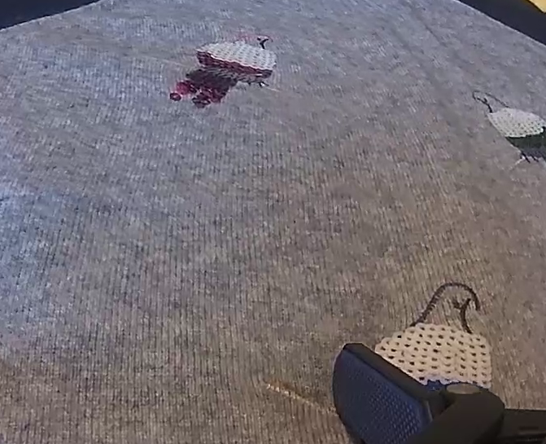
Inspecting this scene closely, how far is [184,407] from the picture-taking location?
0.462ft

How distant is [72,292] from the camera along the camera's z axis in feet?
0.520

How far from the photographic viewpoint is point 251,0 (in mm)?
301

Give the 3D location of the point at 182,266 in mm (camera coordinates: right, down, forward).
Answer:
(-25, 13, 172)

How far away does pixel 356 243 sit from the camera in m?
0.192

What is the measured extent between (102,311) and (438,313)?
0.096 meters

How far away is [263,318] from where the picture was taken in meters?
0.165

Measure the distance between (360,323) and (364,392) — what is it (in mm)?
46

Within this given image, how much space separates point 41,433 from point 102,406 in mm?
16

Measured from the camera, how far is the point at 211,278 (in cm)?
17.1

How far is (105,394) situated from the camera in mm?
139

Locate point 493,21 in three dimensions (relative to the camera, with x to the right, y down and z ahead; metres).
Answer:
(0.135, -0.115, 0.335)

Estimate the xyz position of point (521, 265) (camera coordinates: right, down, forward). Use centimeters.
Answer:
(8.6, 1.5, 19.7)

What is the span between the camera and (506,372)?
0.538 ft

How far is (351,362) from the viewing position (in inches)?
5.04

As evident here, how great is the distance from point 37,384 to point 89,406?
1.4 cm
